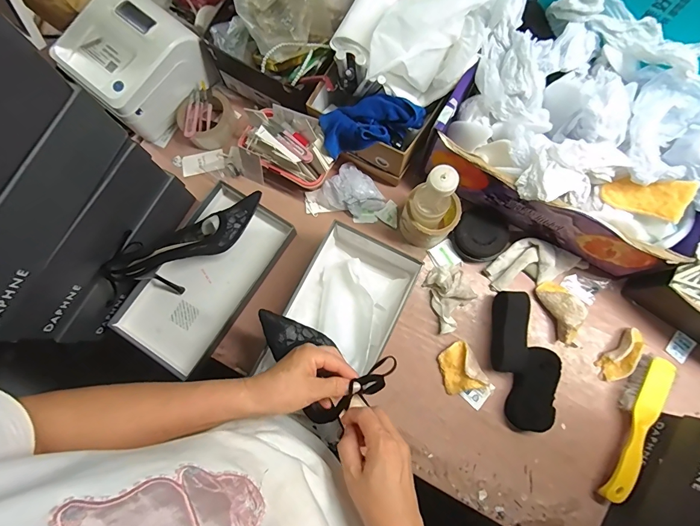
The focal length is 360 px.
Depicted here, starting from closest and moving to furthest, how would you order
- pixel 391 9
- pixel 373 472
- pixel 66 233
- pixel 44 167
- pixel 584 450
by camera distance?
pixel 373 472, pixel 44 167, pixel 66 233, pixel 391 9, pixel 584 450

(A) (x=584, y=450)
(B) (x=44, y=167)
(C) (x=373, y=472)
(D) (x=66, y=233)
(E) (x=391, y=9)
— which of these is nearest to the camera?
(C) (x=373, y=472)

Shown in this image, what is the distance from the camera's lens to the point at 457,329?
61.7 centimetres

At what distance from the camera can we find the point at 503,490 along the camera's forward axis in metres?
0.556

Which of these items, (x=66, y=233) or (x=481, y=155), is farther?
(x=481, y=155)

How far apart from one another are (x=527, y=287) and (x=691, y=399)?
29.5 cm

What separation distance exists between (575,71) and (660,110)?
12.8 centimetres

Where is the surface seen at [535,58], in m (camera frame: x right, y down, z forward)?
(0.255, -0.280, 0.496)

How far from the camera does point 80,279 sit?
1.688 ft

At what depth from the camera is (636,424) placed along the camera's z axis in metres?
0.548

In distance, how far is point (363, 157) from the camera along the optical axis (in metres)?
0.644

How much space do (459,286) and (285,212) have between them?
1.088 feet

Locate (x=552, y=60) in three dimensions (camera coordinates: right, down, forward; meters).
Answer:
(0.300, -0.300, 0.537)

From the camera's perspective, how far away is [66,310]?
1.695ft

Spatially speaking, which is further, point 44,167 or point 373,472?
point 44,167

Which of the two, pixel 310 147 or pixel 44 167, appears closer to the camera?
pixel 44 167

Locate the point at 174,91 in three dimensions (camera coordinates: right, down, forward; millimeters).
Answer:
(-310, -302, 638)

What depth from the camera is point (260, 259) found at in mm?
649

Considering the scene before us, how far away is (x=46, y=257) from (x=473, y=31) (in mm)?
622

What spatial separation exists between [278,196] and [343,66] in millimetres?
242

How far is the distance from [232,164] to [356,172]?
234 millimetres

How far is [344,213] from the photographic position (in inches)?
26.15

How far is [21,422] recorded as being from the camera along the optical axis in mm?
276
